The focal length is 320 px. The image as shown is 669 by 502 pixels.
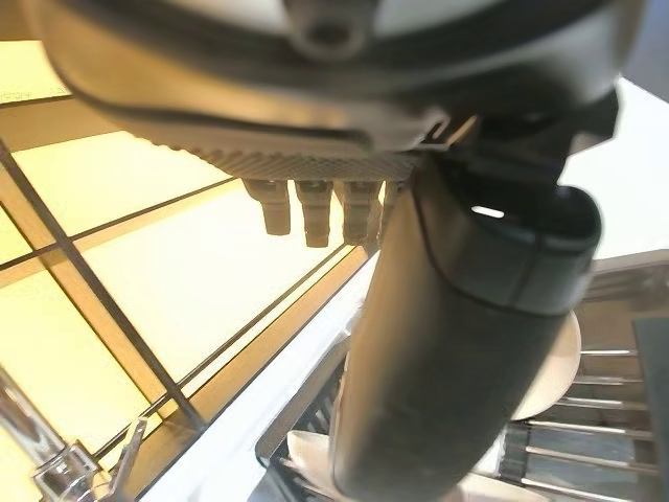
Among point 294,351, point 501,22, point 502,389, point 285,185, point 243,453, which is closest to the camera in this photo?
point 501,22

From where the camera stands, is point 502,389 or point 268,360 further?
point 268,360

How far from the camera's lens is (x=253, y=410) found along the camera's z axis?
1.357 feet

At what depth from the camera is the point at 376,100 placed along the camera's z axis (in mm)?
57

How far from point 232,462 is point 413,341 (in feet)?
1.234

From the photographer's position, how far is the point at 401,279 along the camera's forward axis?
0.068 m

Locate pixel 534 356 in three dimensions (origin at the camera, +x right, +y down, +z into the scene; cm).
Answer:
(3.6, 1.8, 6.3)

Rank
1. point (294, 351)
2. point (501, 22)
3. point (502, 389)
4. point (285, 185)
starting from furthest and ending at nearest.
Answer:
point (294, 351), point (285, 185), point (502, 389), point (501, 22)

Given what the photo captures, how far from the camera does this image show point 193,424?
1.384 ft

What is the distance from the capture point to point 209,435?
396 mm

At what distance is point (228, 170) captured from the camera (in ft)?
0.259

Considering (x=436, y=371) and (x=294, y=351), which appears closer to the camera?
(x=436, y=371)

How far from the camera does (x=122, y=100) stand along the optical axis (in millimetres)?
61

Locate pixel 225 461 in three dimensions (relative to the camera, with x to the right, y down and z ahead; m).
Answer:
(-0.138, 0.216, 0.357)

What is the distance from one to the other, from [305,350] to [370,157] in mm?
461

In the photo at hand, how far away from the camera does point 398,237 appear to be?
67mm

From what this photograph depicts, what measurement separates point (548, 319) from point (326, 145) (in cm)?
5.4

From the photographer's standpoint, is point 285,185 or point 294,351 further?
point 294,351

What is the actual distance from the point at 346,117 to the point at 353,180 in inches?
1.00

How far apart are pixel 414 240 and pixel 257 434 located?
0.394 metres

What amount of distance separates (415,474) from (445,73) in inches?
3.66

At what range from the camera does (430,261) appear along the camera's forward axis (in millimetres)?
61

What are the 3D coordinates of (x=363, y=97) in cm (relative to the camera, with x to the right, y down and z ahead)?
(0.2, -3.0, 5.6)
